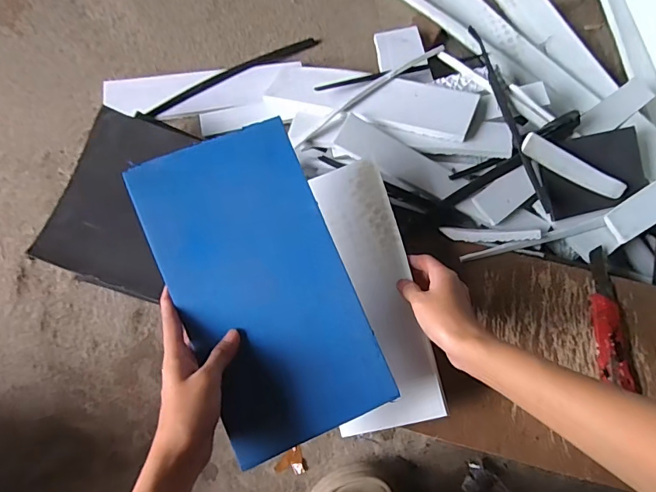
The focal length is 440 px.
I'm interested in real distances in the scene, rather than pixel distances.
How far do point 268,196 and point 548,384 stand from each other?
0.284 metres

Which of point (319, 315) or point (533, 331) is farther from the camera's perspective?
point (533, 331)

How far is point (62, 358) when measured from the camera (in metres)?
0.583

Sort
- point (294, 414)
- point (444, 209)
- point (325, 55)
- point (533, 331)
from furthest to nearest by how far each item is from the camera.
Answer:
point (325, 55)
point (444, 209)
point (533, 331)
point (294, 414)

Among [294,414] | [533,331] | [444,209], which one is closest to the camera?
[294,414]

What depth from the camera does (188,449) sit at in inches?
12.76

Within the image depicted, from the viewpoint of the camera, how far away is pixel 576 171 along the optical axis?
1.657ft

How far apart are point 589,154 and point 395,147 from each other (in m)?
0.240

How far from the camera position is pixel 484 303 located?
494 millimetres

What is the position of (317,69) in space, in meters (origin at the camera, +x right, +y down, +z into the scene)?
(-0.011, -0.251, 0.650)

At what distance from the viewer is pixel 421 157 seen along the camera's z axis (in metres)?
0.552

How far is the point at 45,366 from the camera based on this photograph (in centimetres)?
58.1

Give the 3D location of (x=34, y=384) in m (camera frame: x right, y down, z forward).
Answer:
(-0.361, 0.173, 0.572)

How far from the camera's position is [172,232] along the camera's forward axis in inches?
16.06

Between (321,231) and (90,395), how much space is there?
376 mm

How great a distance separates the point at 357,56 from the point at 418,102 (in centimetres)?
15.1

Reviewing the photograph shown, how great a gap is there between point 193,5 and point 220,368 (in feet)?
2.025

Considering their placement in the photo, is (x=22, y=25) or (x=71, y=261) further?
(x=22, y=25)

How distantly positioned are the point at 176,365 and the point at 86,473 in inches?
11.94

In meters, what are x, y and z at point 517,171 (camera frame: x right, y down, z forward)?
(0.231, -0.090, 0.524)

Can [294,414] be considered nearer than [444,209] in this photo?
Yes

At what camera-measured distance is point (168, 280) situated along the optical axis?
1.319 feet

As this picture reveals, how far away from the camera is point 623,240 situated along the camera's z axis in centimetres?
50.0
